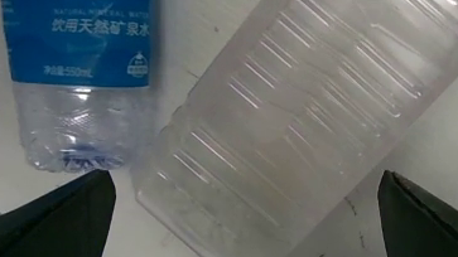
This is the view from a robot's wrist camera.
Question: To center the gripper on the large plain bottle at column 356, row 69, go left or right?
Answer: right

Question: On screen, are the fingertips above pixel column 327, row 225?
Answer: yep

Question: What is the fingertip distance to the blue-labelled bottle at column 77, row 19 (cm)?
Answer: 14.1

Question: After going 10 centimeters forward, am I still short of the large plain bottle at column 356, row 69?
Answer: nope

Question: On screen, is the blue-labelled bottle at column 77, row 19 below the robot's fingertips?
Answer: nope

